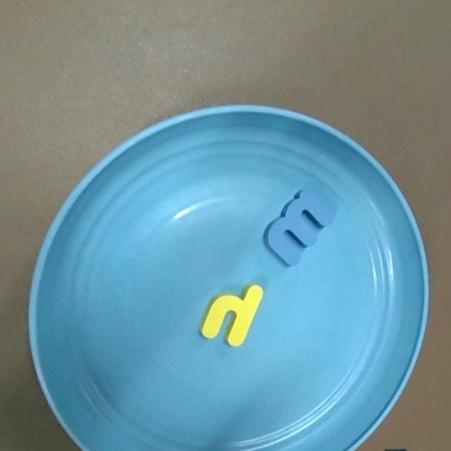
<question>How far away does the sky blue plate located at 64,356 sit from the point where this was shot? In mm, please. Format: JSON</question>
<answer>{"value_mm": 216}</answer>
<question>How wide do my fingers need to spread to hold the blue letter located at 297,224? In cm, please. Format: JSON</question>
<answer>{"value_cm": 2.3}</answer>
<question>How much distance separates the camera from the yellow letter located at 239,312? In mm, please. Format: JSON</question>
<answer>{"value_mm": 241}</answer>
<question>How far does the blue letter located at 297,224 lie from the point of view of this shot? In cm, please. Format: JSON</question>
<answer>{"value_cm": 24.3}</answer>
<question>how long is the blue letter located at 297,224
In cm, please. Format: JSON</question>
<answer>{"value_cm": 3.8}</answer>
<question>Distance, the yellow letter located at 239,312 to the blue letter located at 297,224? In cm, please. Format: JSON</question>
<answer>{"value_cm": 5.3}</answer>
